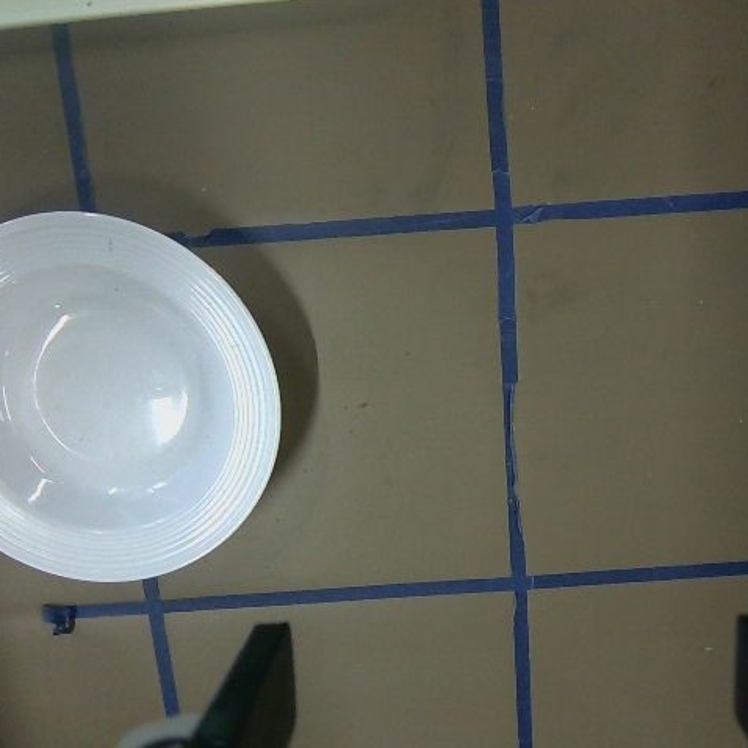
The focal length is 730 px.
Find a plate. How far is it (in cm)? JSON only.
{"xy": [116, 420], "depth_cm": 45.4}
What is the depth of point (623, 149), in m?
0.425
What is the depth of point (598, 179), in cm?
42.8
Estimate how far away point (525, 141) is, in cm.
42.4
